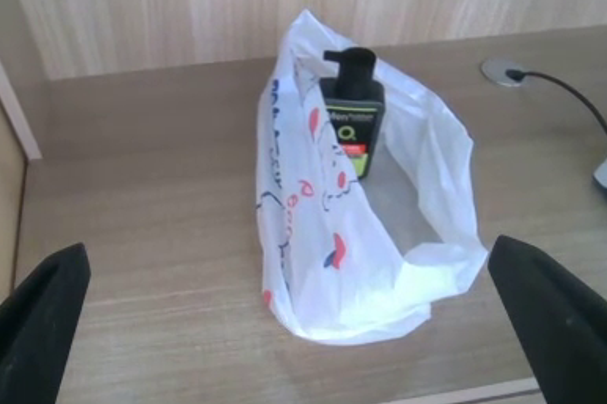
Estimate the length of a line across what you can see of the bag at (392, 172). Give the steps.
Actual size ≈ 19.9 cm
Endpoints: (257, 183), (467, 166)
Apparent size = √((467 − 257)² + (183 − 166)²) = 211 px
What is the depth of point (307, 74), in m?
0.468
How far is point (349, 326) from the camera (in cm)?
33.8
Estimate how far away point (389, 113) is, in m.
0.530
